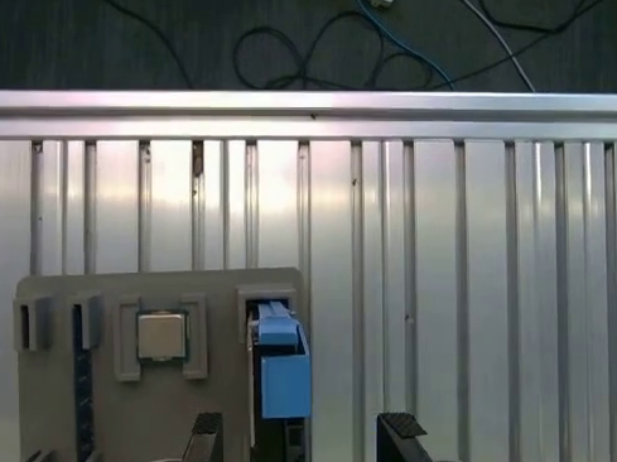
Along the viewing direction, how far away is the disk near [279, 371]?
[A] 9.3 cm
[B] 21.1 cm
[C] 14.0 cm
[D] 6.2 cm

[B] 21.1 cm

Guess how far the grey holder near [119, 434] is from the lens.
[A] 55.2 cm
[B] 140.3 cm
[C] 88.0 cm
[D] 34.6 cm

[D] 34.6 cm

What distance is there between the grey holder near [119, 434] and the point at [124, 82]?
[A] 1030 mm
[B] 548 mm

[A] 1030 mm

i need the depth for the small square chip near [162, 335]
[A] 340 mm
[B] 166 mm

[A] 340 mm

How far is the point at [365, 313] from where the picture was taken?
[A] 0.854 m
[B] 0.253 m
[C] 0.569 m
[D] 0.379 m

[D] 0.379 m

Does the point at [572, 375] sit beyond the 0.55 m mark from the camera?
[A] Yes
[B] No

[B] No

